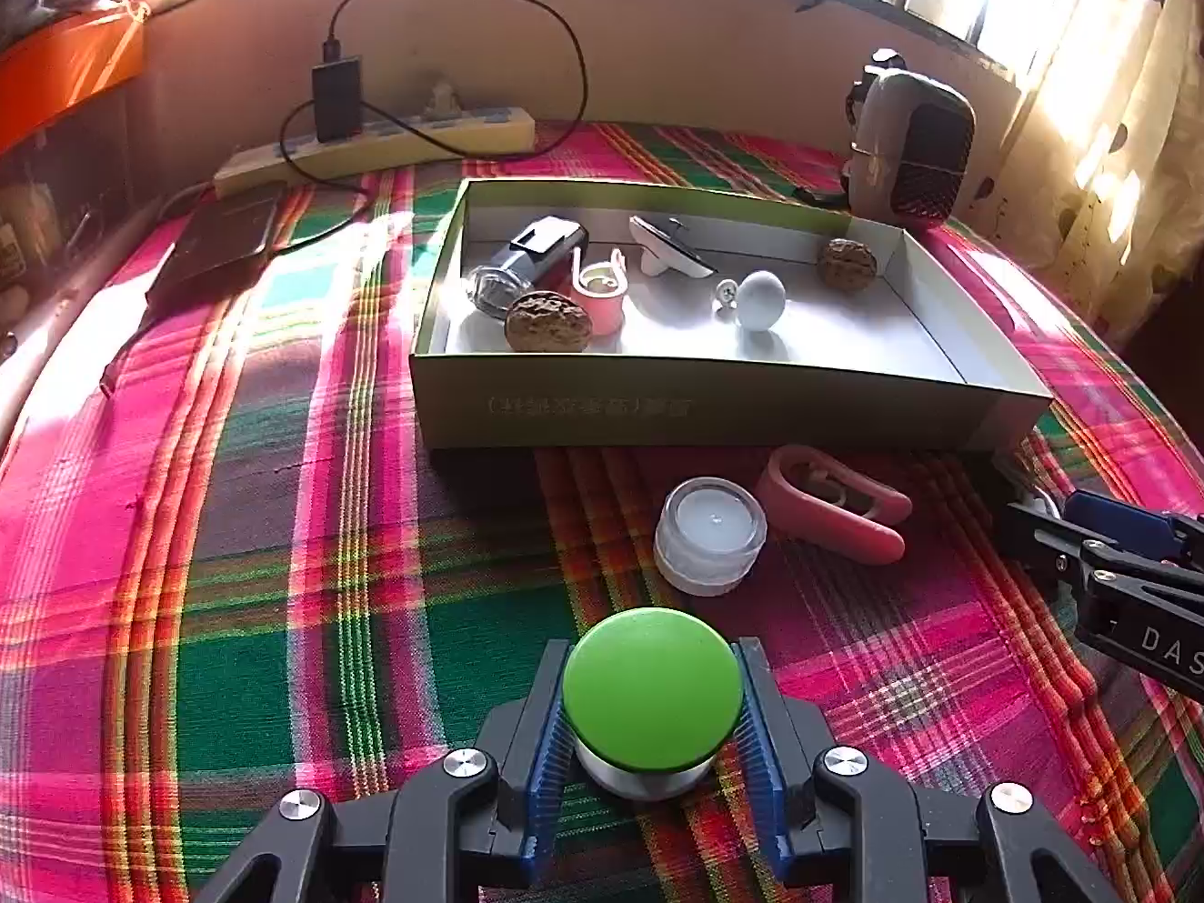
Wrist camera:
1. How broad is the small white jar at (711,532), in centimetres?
About 2.6 centimetres.
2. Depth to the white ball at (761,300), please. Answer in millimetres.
About 217 millimetres.
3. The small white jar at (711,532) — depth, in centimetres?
About 13.9 centimetres.
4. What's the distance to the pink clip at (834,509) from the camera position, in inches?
About 5.9 inches.
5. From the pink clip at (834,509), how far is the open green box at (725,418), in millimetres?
About 45 millimetres.
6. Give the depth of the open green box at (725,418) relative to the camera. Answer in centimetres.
About 17.2 centimetres.
